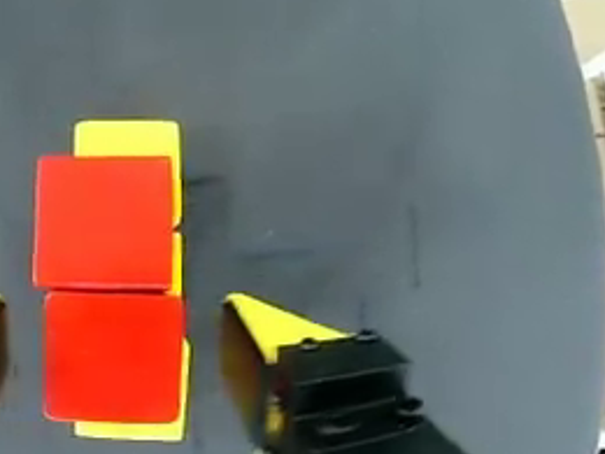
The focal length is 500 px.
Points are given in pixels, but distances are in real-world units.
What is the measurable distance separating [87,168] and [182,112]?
13.3 cm

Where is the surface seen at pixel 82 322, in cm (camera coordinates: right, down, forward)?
(-5.3, 2.6, 11.3)

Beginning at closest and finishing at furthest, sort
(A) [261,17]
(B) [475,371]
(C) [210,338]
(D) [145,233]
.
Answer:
(D) [145,233], (C) [210,338], (A) [261,17], (B) [475,371]

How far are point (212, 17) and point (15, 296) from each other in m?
0.171

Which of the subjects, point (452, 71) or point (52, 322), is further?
point (452, 71)

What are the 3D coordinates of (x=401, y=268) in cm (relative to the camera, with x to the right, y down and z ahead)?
(5.3, 2.3, 25.6)

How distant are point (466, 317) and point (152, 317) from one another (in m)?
0.201

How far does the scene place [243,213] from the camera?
23.1cm

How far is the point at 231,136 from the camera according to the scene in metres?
0.232

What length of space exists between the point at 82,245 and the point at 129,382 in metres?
0.041

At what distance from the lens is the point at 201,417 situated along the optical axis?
21.8 centimetres

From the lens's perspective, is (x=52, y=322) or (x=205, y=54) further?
(x=205, y=54)

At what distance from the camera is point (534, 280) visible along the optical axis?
28.7 centimetres

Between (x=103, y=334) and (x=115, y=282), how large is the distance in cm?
2.3

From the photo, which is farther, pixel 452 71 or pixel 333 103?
pixel 452 71

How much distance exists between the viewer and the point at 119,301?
0.383 feet

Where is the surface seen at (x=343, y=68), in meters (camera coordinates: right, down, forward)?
(0.024, -0.082, 0.256)

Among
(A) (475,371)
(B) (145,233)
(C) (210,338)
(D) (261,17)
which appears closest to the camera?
(B) (145,233)

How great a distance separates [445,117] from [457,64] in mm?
38

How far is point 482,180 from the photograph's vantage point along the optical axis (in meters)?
0.279

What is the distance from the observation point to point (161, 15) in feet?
0.742

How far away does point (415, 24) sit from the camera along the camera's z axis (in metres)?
0.276

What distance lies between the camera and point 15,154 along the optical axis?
0.649 ft
